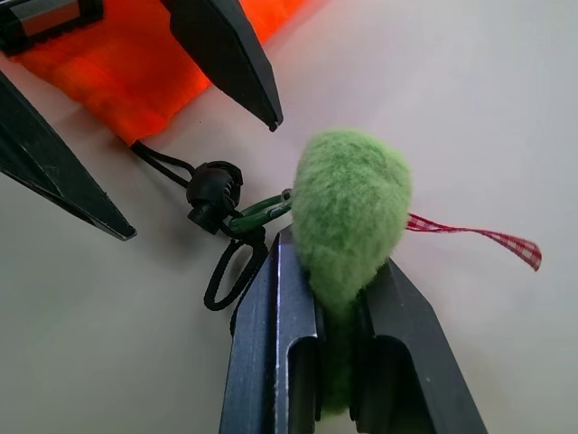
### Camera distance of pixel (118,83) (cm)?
approx. 12.7cm

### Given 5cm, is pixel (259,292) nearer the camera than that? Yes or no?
no

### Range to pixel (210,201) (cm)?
approx. 10.0cm

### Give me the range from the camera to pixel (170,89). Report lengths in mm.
approx. 135mm

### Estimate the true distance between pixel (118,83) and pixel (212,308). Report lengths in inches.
approx. 3.4in

